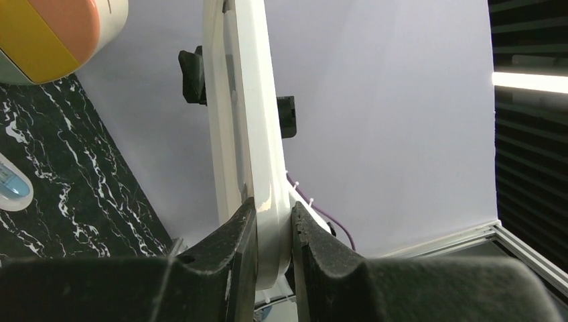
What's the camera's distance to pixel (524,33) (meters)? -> It's 2.200 meters away.
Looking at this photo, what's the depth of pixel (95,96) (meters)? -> Estimated at 0.716 meters.
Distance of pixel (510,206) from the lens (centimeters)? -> The camera is 303.3 centimeters from pixel (510,206).
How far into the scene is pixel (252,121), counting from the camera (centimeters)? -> About 13.8 centimeters.
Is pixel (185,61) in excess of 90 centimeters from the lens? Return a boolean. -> False
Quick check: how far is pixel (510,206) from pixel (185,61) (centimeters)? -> It comes to 375.8 centimeters.
